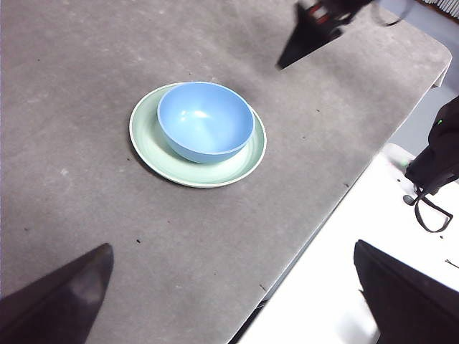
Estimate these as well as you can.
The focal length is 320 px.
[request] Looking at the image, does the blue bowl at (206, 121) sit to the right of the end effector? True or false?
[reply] False
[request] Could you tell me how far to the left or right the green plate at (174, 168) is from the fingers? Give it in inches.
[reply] Left by 3.3 in
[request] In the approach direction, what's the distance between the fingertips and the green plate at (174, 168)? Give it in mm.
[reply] 319 mm
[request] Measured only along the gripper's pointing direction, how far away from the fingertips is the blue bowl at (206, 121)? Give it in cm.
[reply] 40.6 cm
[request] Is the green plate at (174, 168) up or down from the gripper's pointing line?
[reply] Down
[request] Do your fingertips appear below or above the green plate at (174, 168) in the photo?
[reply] Below
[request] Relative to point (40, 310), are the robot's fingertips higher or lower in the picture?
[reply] Higher
